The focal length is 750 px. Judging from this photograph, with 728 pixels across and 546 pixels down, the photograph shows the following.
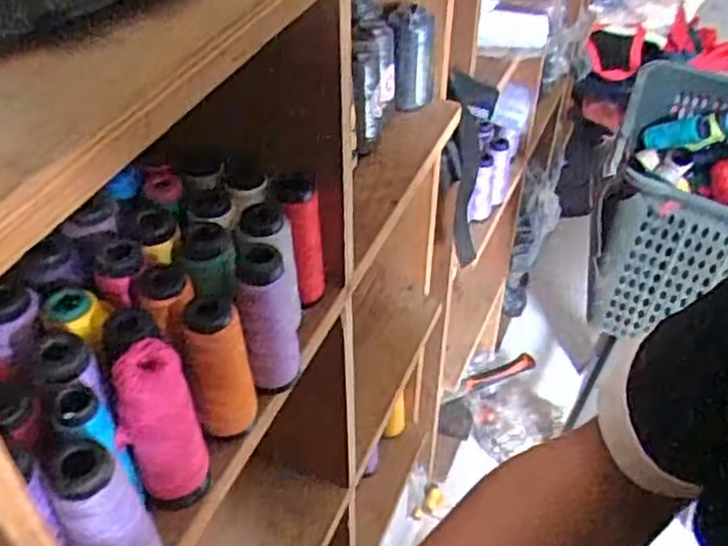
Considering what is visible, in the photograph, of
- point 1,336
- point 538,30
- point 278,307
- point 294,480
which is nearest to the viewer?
point 1,336

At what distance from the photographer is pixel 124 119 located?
0.31 metres

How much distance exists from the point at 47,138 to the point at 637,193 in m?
0.97

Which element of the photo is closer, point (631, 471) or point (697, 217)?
point (631, 471)

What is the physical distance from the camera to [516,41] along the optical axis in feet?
3.38

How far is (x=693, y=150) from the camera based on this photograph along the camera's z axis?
1.33 metres

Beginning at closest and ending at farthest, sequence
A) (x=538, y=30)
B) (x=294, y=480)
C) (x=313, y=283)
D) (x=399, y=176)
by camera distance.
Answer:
(x=313, y=283) → (x=399, y=176) → (x=294, y=480) → (x=538, y=30)

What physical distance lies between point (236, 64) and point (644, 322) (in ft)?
3.34

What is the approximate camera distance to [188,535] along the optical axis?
0.48 metres

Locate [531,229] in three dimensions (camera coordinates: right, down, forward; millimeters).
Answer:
(352, -92, 1587)

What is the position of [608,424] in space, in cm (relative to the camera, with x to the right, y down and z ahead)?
(12.2, 7.5, 37.6)

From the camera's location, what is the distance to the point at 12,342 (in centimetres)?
46.4

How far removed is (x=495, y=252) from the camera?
1.50 metres

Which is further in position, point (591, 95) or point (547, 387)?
point (591, 95)

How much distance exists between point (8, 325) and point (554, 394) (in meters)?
1.49

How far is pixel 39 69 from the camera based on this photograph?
324 millimetres

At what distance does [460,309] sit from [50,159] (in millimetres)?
1239

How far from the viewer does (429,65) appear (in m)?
0.83

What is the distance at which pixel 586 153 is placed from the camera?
207.2 centimetres

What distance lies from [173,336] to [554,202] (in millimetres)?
1364

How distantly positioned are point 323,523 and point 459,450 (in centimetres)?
82.8

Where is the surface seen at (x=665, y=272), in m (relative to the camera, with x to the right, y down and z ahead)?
(0.463, -0.001, 1.163)

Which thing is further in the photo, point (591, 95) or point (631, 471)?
point (591, 95)
